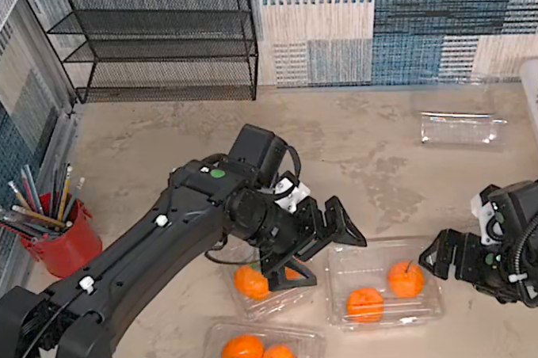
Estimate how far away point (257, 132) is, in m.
0.706
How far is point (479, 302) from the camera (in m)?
0.943
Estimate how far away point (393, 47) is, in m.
1.202
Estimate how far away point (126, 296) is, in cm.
49.2
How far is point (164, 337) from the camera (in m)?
0.912
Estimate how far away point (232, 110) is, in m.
1.228
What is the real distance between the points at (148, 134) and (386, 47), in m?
0.500
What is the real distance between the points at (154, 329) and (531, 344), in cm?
57.0
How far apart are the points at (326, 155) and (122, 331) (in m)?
0.667
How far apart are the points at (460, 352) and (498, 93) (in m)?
0.557
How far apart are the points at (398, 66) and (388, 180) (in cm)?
27.5
